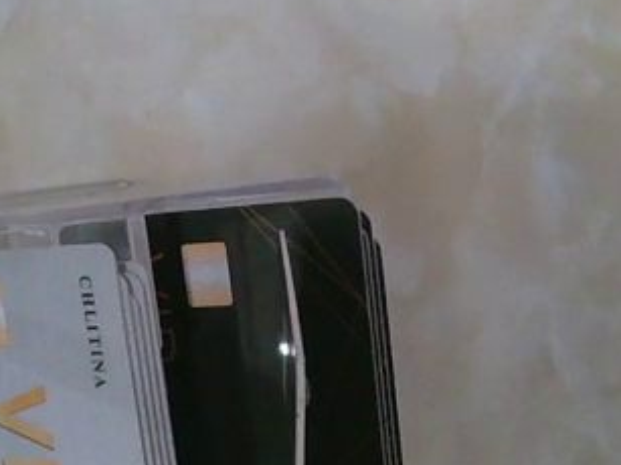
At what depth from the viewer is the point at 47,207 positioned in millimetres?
171

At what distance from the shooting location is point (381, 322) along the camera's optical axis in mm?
130

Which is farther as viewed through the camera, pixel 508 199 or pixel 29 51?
pixel 508 199

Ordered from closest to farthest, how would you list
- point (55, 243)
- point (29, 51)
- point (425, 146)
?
point (55, 243) → point (29, 51) → point (425, 146)

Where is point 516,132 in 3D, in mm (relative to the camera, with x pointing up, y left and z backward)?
(28, -57, -223)

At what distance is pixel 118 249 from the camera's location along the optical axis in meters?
0.121

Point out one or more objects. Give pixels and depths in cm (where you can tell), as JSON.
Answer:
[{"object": "white card", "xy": [57, 421], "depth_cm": 12.7}, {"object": "thin card", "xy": [294, 383]}, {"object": "black card", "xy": [231, 383], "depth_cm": 13.1}]

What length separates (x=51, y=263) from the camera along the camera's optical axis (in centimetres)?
12.3

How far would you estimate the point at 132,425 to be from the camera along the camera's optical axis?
0.123 m

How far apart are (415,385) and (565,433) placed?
0.056m

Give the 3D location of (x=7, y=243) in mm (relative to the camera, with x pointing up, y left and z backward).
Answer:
(-2, 48, -125)

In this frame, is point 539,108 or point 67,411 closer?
point 67,411

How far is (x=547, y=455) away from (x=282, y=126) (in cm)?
12.6

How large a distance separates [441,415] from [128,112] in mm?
116

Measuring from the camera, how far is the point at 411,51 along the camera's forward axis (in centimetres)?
20.8

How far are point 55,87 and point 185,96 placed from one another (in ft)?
0.094

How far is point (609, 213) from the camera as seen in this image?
0.239 metres

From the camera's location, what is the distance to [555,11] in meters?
0.226
